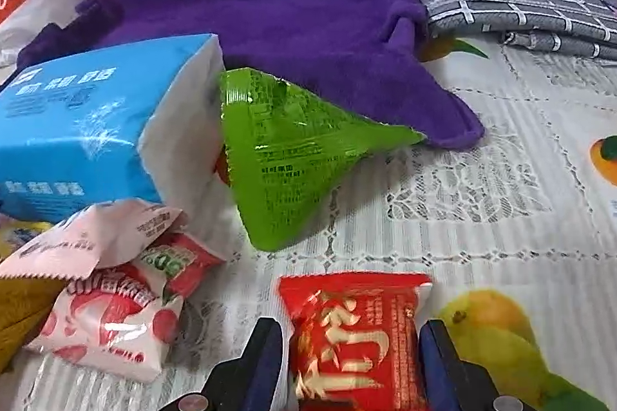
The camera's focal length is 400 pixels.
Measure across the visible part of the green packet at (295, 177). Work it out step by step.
Physical span ≈ 6.5 cm
Opposite edges: (267, 252), (325, 100)
Apparent span = √((325 - 267)² + (252 - 100)²) = 163 px
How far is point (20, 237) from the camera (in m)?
0.128
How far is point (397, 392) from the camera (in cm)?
9.4
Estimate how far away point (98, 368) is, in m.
0.113
